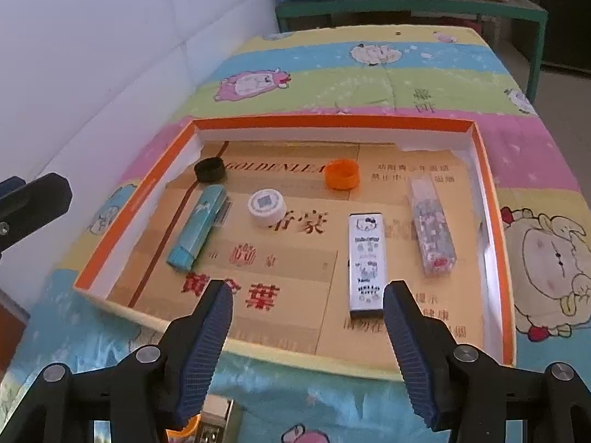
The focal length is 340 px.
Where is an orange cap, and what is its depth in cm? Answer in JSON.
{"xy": [342, 173], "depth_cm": 29.1}
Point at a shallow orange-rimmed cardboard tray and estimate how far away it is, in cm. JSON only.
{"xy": [284, 270], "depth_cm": 23.8}
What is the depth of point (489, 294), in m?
0.196
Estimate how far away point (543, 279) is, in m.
0.197
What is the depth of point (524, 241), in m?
0.223
